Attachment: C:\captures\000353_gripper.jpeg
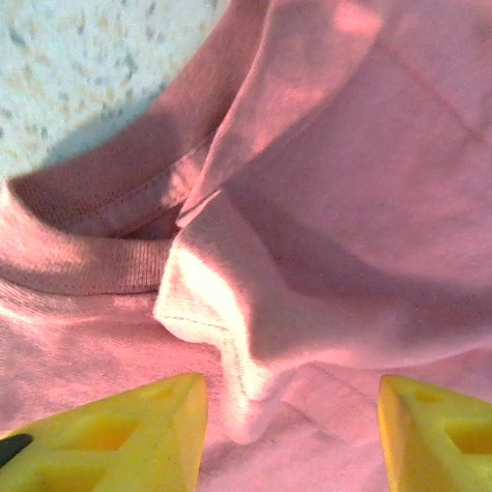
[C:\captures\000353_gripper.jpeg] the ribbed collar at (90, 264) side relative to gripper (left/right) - Left.
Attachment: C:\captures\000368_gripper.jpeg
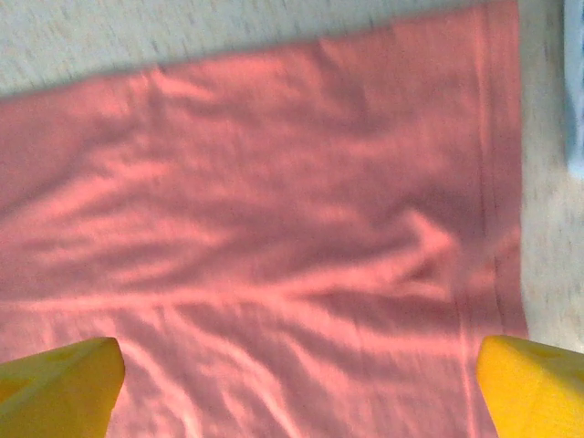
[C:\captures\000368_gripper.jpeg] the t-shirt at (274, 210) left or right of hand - Left.
